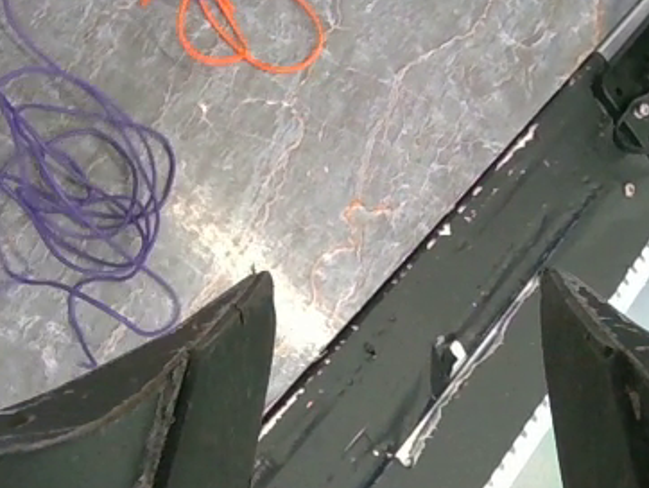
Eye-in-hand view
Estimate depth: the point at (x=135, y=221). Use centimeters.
32.1
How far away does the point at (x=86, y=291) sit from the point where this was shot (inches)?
12.3
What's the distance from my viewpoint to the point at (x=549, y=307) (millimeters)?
134
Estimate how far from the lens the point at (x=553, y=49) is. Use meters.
0.421
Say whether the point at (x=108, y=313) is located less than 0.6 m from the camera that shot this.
Yes.
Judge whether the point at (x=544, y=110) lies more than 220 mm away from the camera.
Yes.
